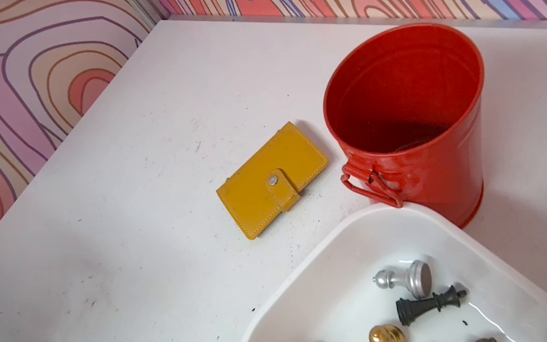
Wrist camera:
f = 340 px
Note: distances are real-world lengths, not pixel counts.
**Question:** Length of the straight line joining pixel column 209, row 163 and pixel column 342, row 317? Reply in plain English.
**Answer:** That's roughly 0.251 meters.

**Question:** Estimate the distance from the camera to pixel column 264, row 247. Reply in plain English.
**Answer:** Depth: 0.336 meters.

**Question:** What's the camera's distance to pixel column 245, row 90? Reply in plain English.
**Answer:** 0.486 meters or so.

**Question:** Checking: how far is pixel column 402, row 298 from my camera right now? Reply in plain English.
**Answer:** Around 0.227 meters.

